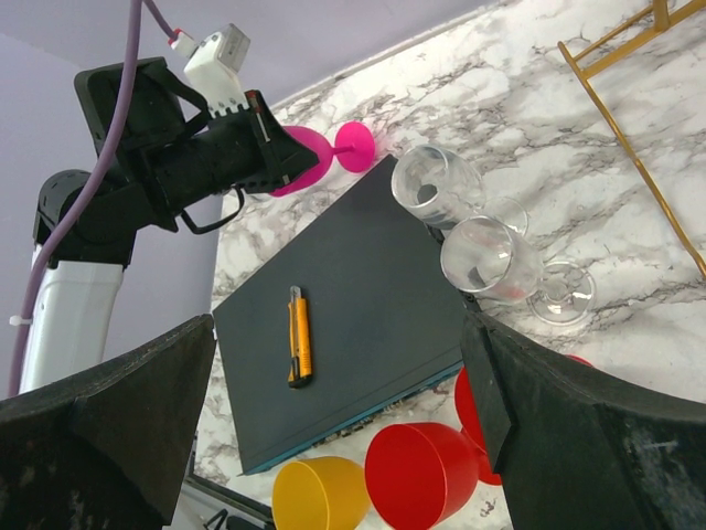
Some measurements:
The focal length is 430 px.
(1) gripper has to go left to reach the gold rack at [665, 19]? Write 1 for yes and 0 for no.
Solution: 0
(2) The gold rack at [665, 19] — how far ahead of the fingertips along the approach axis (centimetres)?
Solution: around 33.4 centimetres
